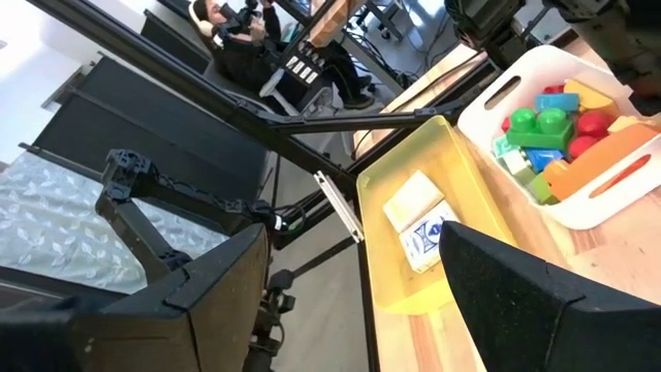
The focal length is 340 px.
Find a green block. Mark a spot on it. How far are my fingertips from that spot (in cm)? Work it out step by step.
Where the fingertips would meet: pixel (361, 240), depth: about 10.9 cm
Green block: pixel (544, 132), depth: about 37.8 cm
Ahead = object depth - fingertip depth = 37.8 - 10.9 = 26.9 cm
Right of the fingertips: about 23.4 cm
Down from the fingertips: about -7.6 cm
Distance = sqrt(ahead^2 + right^2 + down^2) = sqrt(26.9^2 + 23.4^2 + (-7.6)^2) = 36.5 cm
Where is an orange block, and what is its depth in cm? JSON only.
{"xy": [568, 177], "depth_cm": 33.4}
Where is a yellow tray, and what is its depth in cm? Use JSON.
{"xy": [423, 150], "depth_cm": 56.7}
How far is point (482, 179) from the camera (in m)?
0.483
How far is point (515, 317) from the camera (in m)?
0.071
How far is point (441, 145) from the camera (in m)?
0.546
